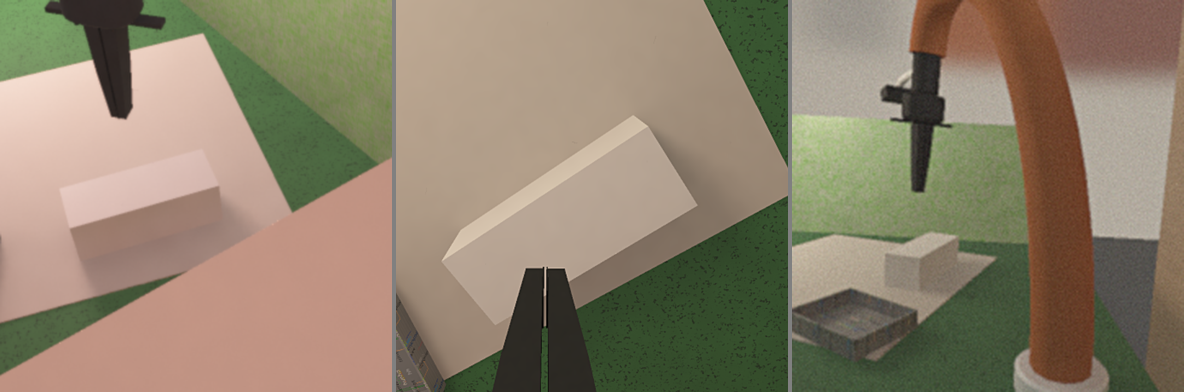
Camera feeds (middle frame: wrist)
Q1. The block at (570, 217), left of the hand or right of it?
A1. right

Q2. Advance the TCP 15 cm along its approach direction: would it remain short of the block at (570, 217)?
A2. nope

